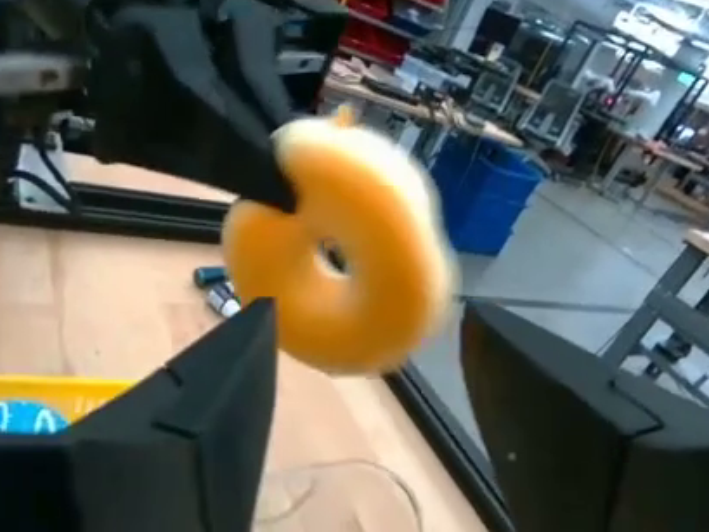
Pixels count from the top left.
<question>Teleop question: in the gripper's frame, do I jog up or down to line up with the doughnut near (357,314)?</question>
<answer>down</answer>
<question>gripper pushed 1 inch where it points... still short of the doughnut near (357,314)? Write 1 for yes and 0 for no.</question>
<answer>1</answer>
